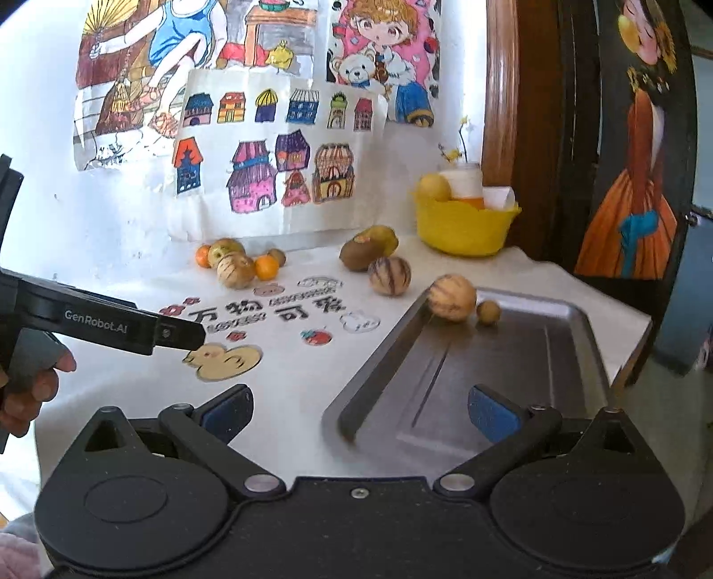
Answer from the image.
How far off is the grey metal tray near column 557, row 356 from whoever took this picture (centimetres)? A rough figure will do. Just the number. 28
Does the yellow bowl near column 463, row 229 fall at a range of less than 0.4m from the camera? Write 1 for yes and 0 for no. 0
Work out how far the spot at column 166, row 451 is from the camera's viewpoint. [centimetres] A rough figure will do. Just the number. 7
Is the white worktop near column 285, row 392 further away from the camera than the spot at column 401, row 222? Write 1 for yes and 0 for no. 0
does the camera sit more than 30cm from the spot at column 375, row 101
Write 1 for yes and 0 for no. 1
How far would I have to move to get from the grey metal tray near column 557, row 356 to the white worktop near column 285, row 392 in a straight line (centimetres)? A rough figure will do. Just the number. 25
